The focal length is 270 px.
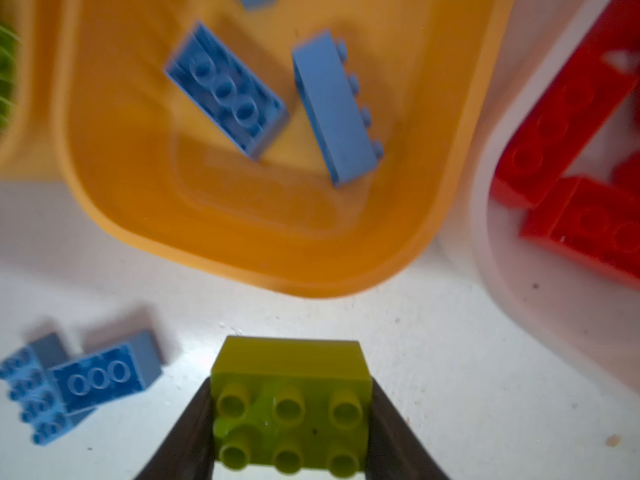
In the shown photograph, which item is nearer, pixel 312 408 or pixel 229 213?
pixel 312 408

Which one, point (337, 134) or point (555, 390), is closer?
point (337, 134)

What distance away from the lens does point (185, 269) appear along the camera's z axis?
172 millimetres

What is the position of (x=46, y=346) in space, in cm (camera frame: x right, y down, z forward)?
(-19.4, 7.1, 16.6)

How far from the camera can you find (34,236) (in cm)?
17.0

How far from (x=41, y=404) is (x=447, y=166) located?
274 mm

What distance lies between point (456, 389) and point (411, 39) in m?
0.19

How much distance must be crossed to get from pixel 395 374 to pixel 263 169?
144mm

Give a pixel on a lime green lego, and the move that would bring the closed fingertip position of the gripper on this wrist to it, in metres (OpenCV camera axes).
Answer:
(291, 407), offset (0.006, -0.005, -0.016)

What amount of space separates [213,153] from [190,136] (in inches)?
0.71

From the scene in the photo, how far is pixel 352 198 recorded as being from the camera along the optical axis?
0.16 metres

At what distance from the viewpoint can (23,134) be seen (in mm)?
103

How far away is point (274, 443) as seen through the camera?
7.8 cm

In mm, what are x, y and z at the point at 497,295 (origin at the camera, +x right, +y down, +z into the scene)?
(61, 18, 104)

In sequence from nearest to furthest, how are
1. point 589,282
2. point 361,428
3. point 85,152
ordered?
1. point 361,428
2. point 85,152
3. point 589,282

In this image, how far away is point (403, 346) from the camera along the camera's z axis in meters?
0.17

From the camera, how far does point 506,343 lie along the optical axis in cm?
17.3

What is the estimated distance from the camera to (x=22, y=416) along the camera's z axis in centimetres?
15.8
